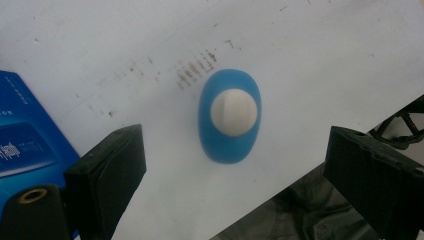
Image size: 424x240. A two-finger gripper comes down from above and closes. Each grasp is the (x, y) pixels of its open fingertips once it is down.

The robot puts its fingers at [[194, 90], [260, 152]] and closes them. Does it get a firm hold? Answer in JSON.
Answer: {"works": false, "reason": "slips"}

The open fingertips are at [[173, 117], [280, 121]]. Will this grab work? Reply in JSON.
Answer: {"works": true}

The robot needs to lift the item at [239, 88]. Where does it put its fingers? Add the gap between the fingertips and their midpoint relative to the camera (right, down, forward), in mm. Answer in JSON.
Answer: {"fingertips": [[187, 121], [267, 120]], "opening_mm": 65, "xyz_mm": [12, 1, 175]}

